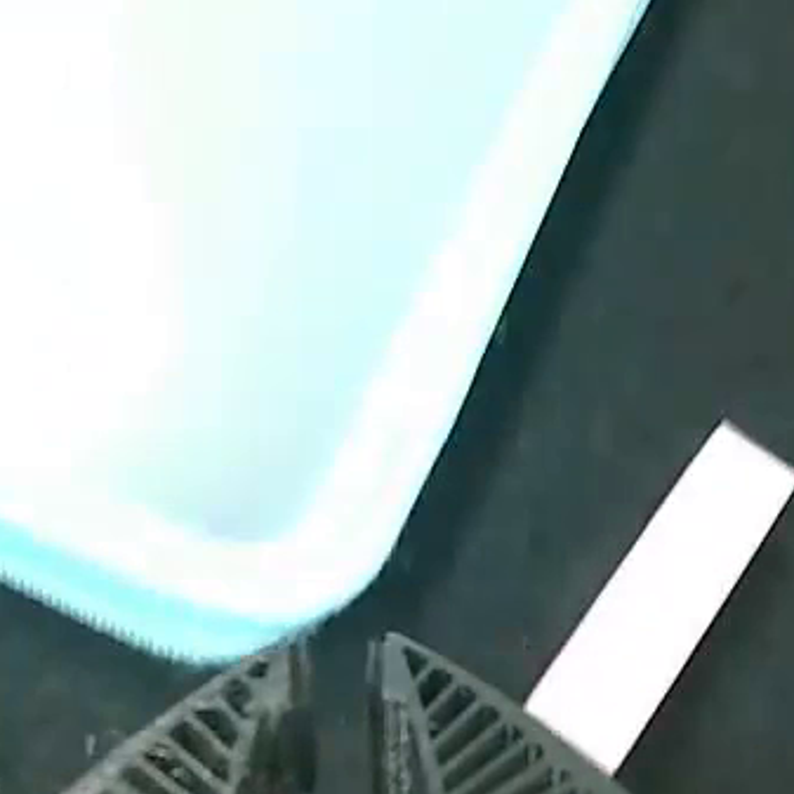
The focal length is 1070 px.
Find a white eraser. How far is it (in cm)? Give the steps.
Position in the image: (660, 594)
Endpoints: (620, 565), (708, 625)
Size in pixels = √((708 - 620)² + (625 - 565)²) = 107 px
Real size ≈ 1.8 cm
Depth = focal length × real size / size in pixels = 1070 × 1.8 / 107 = 18.0 cm
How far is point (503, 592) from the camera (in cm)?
18.6
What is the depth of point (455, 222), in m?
0.209
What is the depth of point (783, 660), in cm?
18.6
